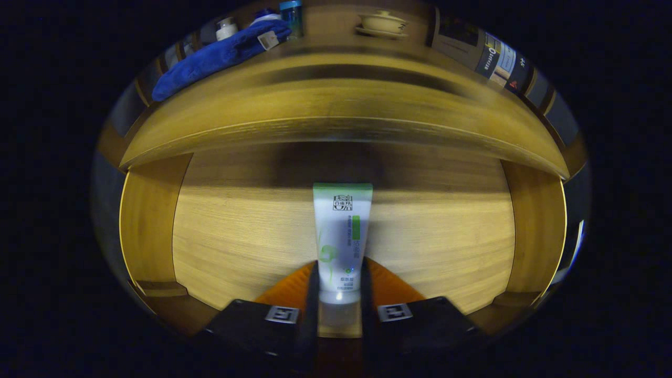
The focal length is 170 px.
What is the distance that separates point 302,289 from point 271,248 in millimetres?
68

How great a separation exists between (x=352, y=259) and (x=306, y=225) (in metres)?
0.053

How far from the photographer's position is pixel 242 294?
145 millimetres

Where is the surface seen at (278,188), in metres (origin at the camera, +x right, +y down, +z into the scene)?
(-0.056, -0.007, 0.149)

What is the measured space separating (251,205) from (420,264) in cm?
17.7

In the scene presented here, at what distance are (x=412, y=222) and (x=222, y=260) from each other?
20.6cm

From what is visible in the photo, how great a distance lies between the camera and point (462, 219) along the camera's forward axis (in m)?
0.143

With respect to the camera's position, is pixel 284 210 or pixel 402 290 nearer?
pixel 402 290

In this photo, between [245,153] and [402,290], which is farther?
[245,153]

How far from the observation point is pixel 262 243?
148 mm

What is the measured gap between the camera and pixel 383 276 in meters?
0.110

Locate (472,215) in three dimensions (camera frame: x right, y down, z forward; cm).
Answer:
(14.0, 2.4, 14.2)

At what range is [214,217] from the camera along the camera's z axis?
0.150m

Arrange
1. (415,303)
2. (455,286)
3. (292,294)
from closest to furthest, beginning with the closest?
(415,303), (292,294), (455,286)

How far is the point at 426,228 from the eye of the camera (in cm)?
14.5

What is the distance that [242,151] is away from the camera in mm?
150

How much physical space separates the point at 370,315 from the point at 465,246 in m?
0.146

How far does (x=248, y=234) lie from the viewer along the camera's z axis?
0.149 meters

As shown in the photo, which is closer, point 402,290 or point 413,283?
point 402,290

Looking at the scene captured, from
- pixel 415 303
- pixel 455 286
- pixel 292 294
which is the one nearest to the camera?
pixel 415 303

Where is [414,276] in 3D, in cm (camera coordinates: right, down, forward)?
(7.4, 9.4, 14.4)

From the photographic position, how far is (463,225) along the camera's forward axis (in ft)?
0.469

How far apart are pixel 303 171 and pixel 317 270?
98mm
